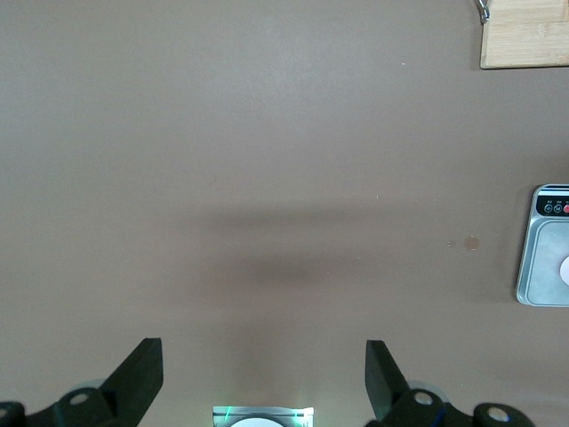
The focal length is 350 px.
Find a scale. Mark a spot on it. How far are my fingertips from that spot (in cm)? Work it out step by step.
Where the fingertips would meet: at (265, 347), depth: about 16.4 cm
Scale: at (544, 269), depth: about 54.0 cm
Ahead = object depth - fingertip depth = 54.0 - 16.4 = 37.6 cm
Right of the fingertips: about 41.7 cm
Down from the fingertips: about 1.9 cm
Straight-line distance = sqrt(ahead^2 + right^2 + down^2) = sqrt(37.6^2 + 41.7^2 + 1.9^2) = 56.2 cm
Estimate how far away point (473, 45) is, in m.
0.49
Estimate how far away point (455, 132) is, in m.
0.53
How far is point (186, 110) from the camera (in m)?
0.53
